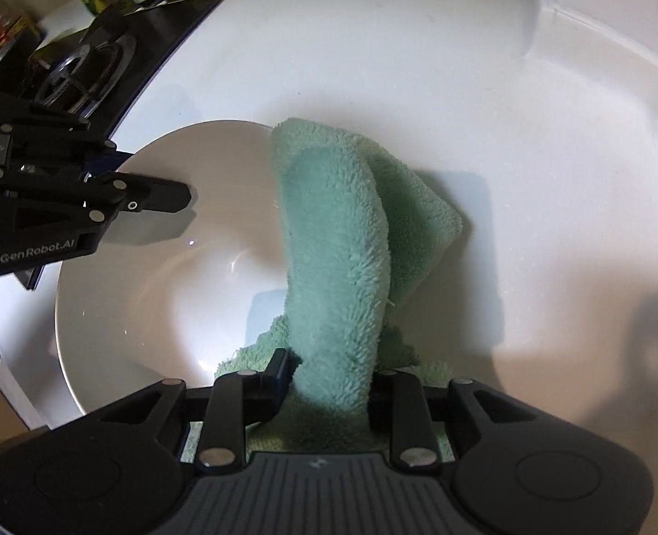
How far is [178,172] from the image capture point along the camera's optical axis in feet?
0.581

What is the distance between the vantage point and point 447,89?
24.5 cm

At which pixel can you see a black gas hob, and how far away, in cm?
[88, 74], 31.5 cm

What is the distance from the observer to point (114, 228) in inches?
6.82

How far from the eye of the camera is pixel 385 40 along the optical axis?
0.901ft

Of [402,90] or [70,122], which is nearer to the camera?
[70,122]

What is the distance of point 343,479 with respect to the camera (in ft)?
0.169

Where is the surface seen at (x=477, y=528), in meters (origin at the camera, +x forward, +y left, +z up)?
(0.037, -0.023, -0.039)

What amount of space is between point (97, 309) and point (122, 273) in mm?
27

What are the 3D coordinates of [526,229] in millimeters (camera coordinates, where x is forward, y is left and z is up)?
(202, -131, 26)

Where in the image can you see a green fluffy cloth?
(337, 254)

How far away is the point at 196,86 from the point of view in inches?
11.98

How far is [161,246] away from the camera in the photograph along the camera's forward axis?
19.3 cm

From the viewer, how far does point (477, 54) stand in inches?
9.90

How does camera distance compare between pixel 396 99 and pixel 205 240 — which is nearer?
pixel 205 240

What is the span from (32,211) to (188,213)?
0.094 m

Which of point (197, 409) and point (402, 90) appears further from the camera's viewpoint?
point (402, 90)

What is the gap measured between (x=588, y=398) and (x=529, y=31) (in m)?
0.339

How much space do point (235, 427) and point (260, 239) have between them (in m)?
0.148
